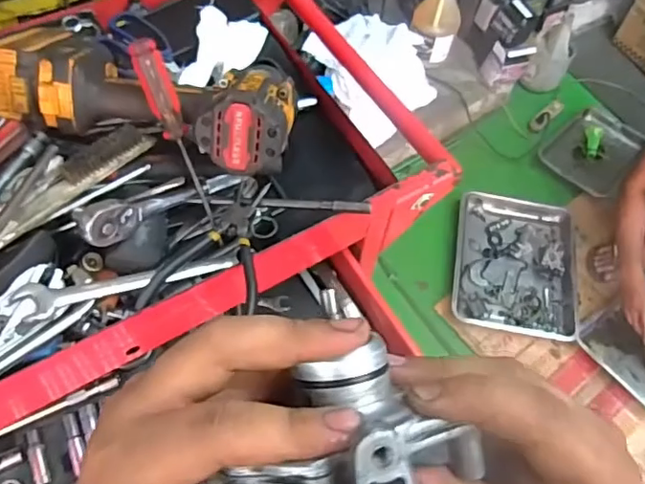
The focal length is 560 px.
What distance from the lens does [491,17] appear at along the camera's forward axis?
5.798 feet

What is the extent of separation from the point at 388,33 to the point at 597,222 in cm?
86.9

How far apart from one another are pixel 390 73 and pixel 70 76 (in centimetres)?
120.0

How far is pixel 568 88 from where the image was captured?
1.954 metres

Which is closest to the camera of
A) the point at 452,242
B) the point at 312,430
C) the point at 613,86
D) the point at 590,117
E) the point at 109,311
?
the point at 312,430

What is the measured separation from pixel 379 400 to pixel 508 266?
1.524 meters

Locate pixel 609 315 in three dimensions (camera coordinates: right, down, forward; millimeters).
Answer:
(820, 210, 1597)

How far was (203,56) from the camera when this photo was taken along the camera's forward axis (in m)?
0.633

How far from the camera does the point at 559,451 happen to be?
192mm

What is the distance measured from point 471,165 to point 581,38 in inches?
33.85

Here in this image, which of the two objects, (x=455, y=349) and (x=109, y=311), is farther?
(x=455, y=349)

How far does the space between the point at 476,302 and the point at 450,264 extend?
0.130 metres

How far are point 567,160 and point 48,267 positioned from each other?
1.797m

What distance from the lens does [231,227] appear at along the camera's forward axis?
1.724 ft

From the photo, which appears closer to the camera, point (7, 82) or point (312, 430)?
point (312, 430)

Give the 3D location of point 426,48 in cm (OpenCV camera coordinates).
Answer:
(33.6, -62.6, 180.4)

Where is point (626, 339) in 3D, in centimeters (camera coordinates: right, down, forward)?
(84.9, 27.1, 155.9)

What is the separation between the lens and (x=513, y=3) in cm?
168.4

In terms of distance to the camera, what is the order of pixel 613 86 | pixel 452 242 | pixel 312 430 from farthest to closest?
pixel 613 86
pixel 452 242
pixel 312 430

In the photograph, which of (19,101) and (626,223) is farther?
(626,223)

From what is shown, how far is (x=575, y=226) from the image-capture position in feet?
5.741

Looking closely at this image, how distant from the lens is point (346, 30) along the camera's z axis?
1627 mm

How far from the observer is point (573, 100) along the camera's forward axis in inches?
76.75
